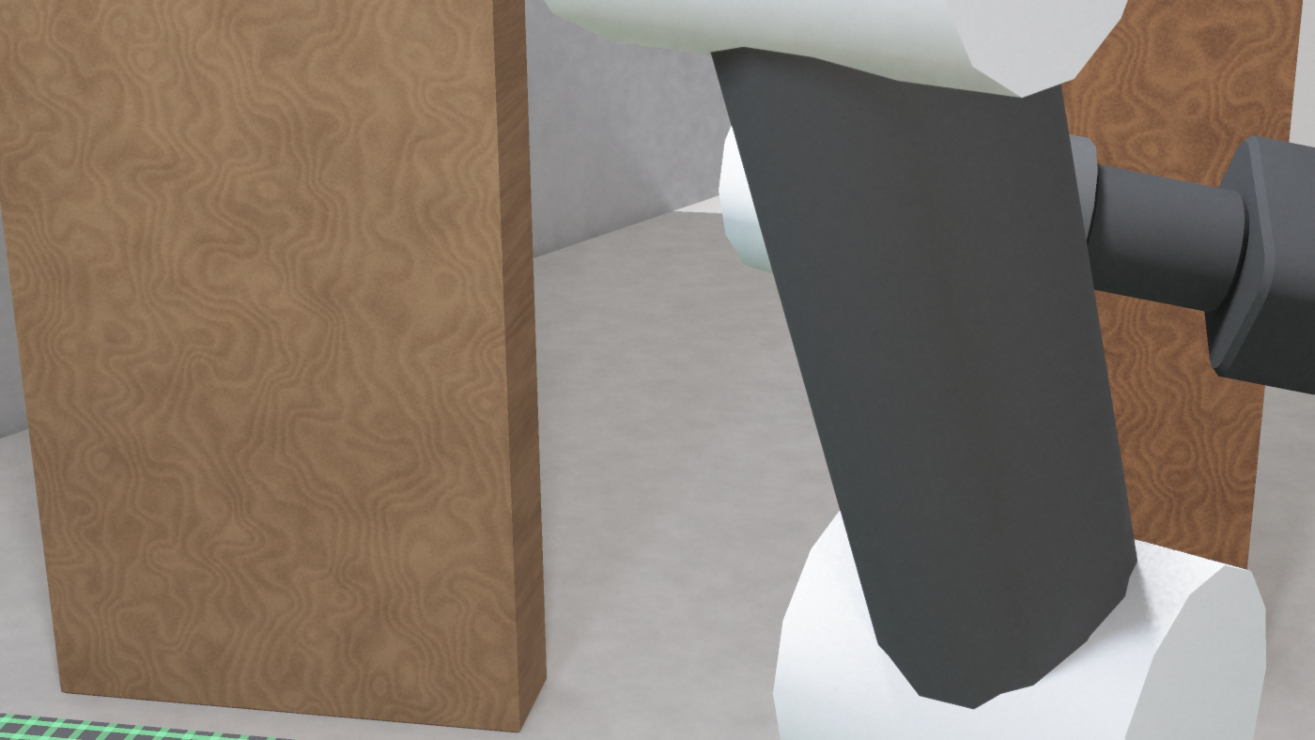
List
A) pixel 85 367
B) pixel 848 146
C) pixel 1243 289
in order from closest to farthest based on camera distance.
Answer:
1. pixel 848 146
2. pixel 1243 289
3. pixel 85 367

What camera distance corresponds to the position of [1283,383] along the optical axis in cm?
70.6

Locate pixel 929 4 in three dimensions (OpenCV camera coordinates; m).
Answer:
(0.041, -0.054, 0.297)

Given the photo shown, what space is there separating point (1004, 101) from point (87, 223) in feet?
6.66

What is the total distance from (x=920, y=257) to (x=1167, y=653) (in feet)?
0.39

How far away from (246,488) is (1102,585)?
1.99 meters

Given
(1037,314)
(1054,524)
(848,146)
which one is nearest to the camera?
(848,146)

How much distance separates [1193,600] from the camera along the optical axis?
0.42m

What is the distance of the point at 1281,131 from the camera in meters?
2.14

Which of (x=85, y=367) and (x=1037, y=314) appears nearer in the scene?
(x=1037, y=314)

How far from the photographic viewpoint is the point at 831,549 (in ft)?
1.51

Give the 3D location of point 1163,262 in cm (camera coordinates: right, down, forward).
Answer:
(17.8, -3.8, 69.9)

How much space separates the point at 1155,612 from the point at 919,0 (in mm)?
176

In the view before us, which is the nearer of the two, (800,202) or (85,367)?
(800,202)

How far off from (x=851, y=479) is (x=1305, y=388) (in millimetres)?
357

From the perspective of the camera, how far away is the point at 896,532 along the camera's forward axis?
1.328 feet

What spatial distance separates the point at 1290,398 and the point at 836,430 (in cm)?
318.1

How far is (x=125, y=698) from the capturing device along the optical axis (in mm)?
2454

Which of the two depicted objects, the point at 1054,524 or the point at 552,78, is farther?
the point at 552,78

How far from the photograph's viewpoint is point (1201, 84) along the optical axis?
213.5 centimetres

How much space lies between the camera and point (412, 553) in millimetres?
2308

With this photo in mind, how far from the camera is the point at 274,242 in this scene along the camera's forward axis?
2.21 m

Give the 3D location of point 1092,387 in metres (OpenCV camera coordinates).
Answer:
(0.086, 0.003, 0.393)
